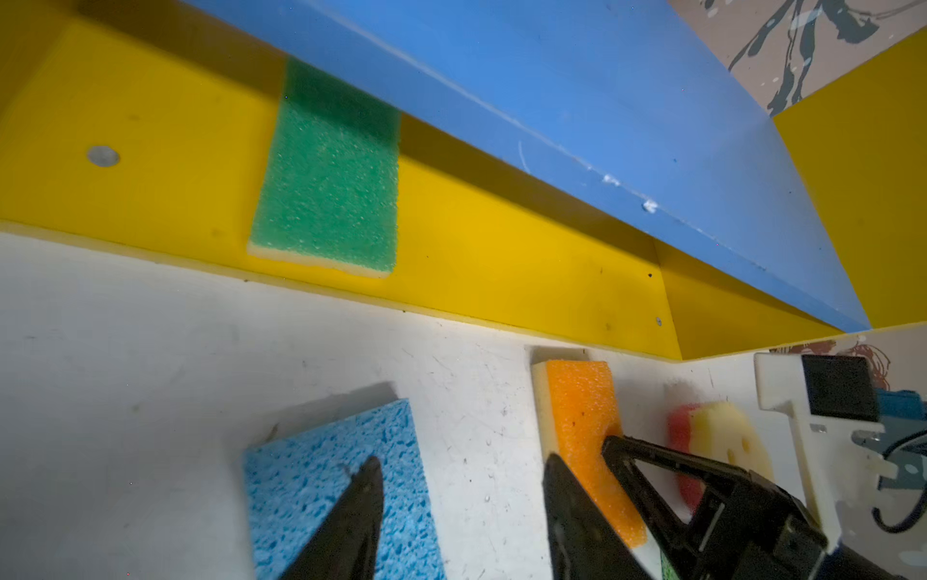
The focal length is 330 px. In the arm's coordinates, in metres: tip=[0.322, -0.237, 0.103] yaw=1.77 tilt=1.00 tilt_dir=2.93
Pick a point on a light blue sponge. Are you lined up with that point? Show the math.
Light blue sponge: pixel (301, 482)
Going straight down, the gripper lands at: (359, 457)
Offset right in the image ~ -0.028 m
Offset up in the image ~ -0.009 m
Image right, in the arm's axes = (cos(yaw), sin(yaw)) = (cos(1.77), sin(1.77)) = (-0.198, 0.980)
Image up, in the arm's axes = (-sin(yaw), cos(yaw)) = (-0.980, -0.198)
Move = offset right * image right + offset up * image up = -0.028 * (-0.198, 0.980) + (-0.009) * (-0.980, -0.198) = (0.014, -0.026) m
Goal = tip + move = (0.322, -0.237) + (0.014, -0.026) = (0.336, -0.263) m
Length of the move = sqrt(0.014**2 + (-0.026)**2) = 0.030 m
Lined up (within 0.02 m)? 0.030 >= 0.02, so no
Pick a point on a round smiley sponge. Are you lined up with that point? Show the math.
Round smiley sponge: pixel (722, 431)
Going straight down, the gripper lands at: (359, 457)
Offset right in the image ~ 0.310 m
Offset up in the image ~ 0.011 m
Image right, in the arm's axes = (cos(yaw), sin(yaw)) = (cos(1.77), sin(1.77)) = (-0.198, 0.980)
Image up, in the arm's axes = (-sin(yaw), cos(yaw)) = (-0.980, -0.198)
Move = offset right * image right + offset up * image up = 0.310 * (-0.198, 0.980) + 0.011 * (-0.980, -0.198) = (-0.072, 0.302) m
Goal = tip + move = (0.322, -0.237) + (-0.072, 0.302) = (0.250, 0.065) m
Length of the move = sqrt((-0.072)**2 + 0.302**2) = 0.310 m
Lined up (within 0.02 m)? 0.310 >= 0.02, so no
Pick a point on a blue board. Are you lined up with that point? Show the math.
Blue board: pixel (601, 100)
Going straight down, the gripper lands at: (359, 457)
Offset right in the image ~ 0.030 m
Offset up in the image ~ 0.110 m
Image right, in the arm's axes = (cos(yaw), sin(yaw)) = (cos(1.77), sin(1.77)) = (-0.198, 0.980)
Image up, in the arm's axes = (-sin(yaw), cos(yaw)) = (-0.980, -0.198)
Move = offset right * image right + offset up * image up = 0.030 * (-0.198, 0.980) + 0.110 * (-0.980, -0.198) = (-0.114, 0.008) m
Goal = tip + move = (0.322, -0.237) + (-0.114, 0.008) = (0.208, -0.229) m
Length of the move = sqrt((-0.114)**2 + 0.008**2) = 0.114 m
Lined up (within 0.02 m)? 0.114 >= 0.02, so no
